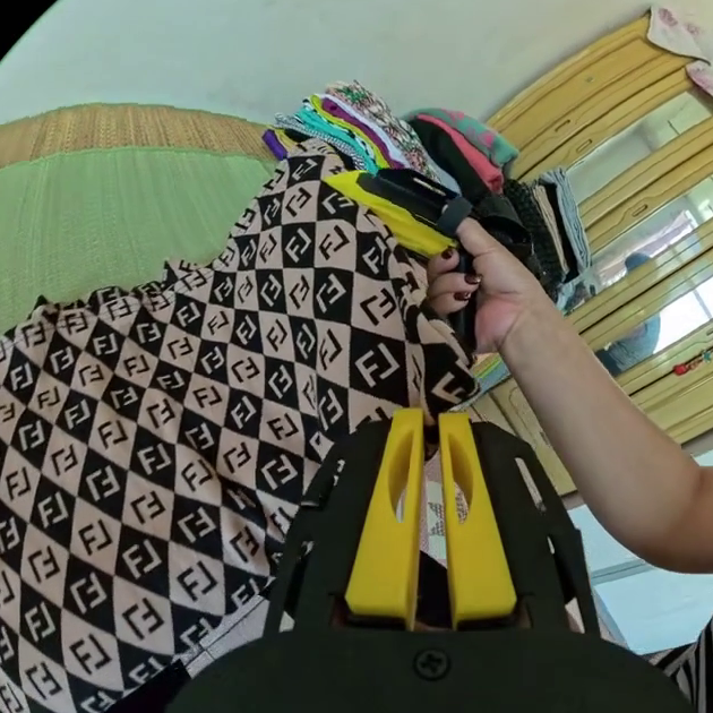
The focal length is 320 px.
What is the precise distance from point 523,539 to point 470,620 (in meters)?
0.025

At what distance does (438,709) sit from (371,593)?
30 millimetres

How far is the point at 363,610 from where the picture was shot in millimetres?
54

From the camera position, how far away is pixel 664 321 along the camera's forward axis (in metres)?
1.245

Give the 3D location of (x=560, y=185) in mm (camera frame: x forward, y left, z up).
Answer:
(1238, -905, 886)

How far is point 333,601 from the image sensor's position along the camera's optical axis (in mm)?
55

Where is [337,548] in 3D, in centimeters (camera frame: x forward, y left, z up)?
(6.8, 0.6, -4.5)

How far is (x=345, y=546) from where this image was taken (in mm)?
69

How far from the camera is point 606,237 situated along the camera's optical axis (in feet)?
4.680

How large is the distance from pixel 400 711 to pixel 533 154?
7.389 ft

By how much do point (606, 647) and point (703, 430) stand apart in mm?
2154

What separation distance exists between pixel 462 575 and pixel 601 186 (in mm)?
2203

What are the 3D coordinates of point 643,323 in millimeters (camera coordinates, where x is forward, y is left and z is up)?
(1333, -1579, 284)

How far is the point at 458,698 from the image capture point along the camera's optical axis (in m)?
0.029

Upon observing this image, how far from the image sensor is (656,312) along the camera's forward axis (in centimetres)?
126.8

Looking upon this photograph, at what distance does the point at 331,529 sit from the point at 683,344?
2.087m

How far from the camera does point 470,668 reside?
33 millimetres

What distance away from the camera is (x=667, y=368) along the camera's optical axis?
1.229 metres
